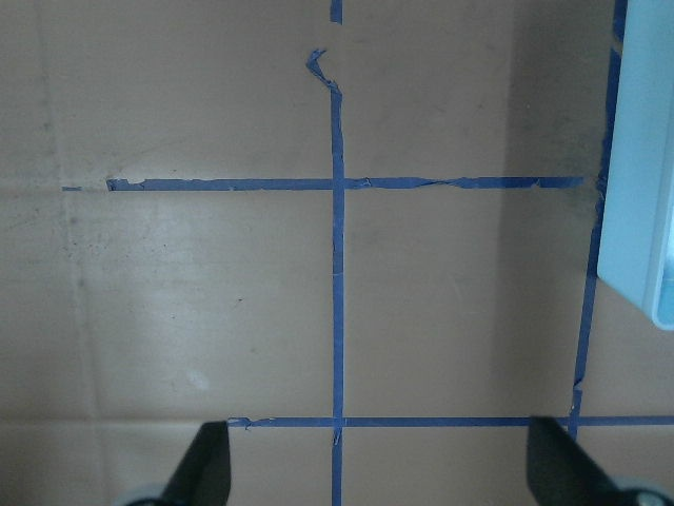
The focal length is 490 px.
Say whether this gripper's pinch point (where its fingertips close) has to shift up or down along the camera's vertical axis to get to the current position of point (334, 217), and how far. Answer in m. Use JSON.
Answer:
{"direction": "up", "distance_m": 0.089}

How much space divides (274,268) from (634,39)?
0.36 meters

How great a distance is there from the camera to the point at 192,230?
45.1 cm

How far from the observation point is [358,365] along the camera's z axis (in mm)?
481

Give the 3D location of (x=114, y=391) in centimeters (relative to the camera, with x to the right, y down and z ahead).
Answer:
(-23.1, 14.3, 48.9)

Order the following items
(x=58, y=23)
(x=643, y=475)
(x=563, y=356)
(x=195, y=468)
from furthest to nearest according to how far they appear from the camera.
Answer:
(x=643, y=475) → (x=563, y=356) → (x=58, y=23) → (x=195, y=468)

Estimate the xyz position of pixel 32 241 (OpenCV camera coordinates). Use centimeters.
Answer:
(-29.2, -0.7, 45.4)

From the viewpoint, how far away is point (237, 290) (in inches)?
18.27

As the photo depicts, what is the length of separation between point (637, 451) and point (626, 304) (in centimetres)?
16.6

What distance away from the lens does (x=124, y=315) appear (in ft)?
1.54

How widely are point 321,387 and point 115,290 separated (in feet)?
0.72

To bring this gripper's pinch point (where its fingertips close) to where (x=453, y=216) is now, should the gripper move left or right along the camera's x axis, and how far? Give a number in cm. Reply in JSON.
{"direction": "right", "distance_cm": 9.0}

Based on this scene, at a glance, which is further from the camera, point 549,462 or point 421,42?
point 421,42

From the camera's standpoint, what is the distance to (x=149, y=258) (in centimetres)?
45.7

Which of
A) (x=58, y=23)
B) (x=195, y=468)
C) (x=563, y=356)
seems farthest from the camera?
(x=563, y=356)

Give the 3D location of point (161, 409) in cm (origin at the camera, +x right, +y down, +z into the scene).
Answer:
(-18.4, 16.2, 49.4)

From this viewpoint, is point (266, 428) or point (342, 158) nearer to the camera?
point (342, 158)

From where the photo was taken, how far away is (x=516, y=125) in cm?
42.7

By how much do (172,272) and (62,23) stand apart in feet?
0.76

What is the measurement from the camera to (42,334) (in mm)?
476

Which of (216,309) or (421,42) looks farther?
(216,309)

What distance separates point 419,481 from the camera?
51.1 cm

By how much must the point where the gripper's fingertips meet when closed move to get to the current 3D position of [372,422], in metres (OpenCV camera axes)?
(0.018, 0.115, 0.335)

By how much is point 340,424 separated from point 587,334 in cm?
25.9

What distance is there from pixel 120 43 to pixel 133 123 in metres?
0.07

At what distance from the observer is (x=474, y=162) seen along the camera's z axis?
435mm

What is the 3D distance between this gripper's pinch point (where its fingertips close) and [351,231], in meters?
0.30
